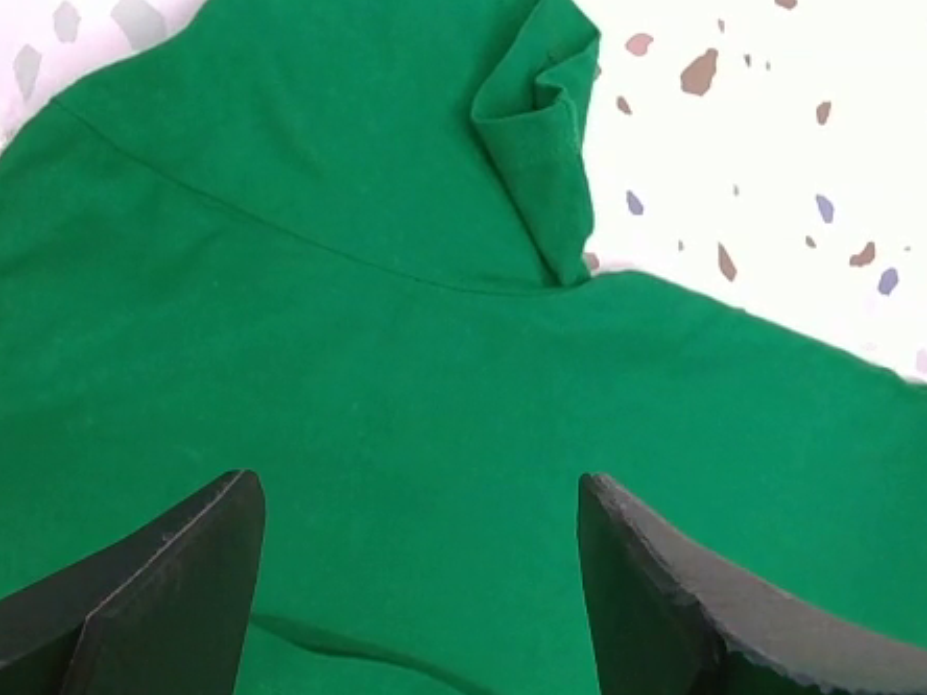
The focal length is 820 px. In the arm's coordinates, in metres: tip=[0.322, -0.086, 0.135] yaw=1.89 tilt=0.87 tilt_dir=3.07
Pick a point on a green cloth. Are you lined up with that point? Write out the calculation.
Green cloth: pixel (278, 247)
Spot straight below the gripper: (266, 411)
Error right in the image ≈ 0.004 m
Error up in the image ≈ 0.053 m
Image right, in the arm's axes = (cos(yaw), sin(yaw)) = (cos(1.89), sin(1.89)) = (-0.314, 0.949)
Image up, in the arm's axes = (-sin(yaw), cos(yaw)) = (-0.949, -0.314)
Move = error right · image right + error up · image up = 0.004 · (-0.314, 0.949) + 0.053 · (-0.949, -0.314) = (-0.052, -0.013) m
New position = tip + move = (0.322, -0.086) + (-0.052, -0.013) = (0.270, -0.099) m
Length of the move = √((-0.052)² + (-0.013)²) = 0.054 m
Lined up (within 0.02 m)? 0.054 ≥ 0.02, so no
